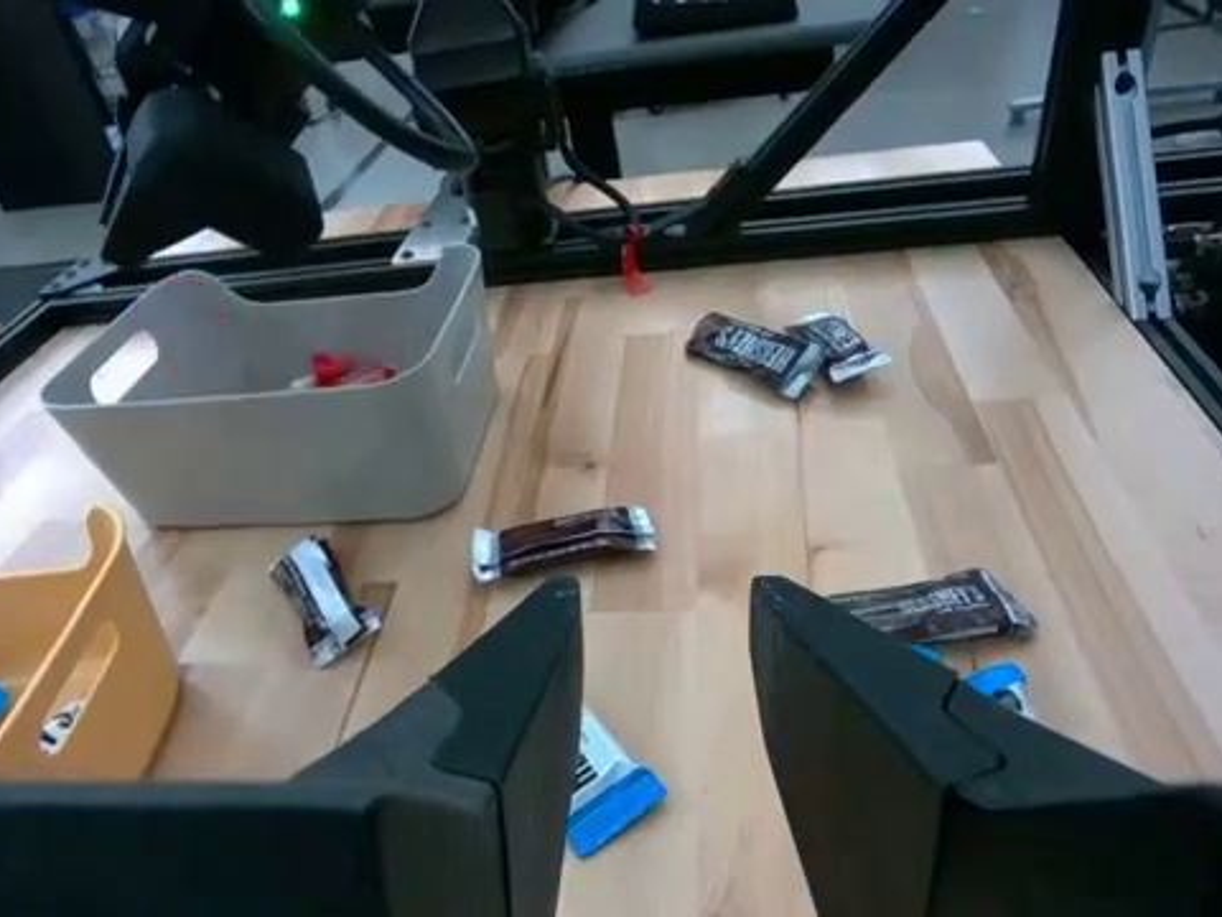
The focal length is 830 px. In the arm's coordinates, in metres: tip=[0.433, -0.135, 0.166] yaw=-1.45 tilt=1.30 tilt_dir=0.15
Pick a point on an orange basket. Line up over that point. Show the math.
Orange basket: pixel (21, 615)
Spot straight below the gripper: below the image
Error right in the image ≈ -0.258 m
Error up in the image ≈ 0.155 m
Image right, in the arm's axes = (cos(yaw), sin(yaw)) = (cos(-1.45), sin(-1.45)) = (0.121, -0.993)
Image up, in the arm's axes = (-sin(yaw), cos(yaw)) = (0.993, 0.121)
Move = error right · image right + error up · image up = -0.258 · (0.121, -0.993) + 0.155 · (0.993, 0.121) = (0.123, 0.275) m
New position = tip + move = (0.433, -0.135) + (0.123, 0.275) = (0.556, 0.140) m
Distance to move = √(0.123² + 0.275²) = 0.301 m
Lined up already (within 0.02 m)? 0.301 ≥ 0.02, so no
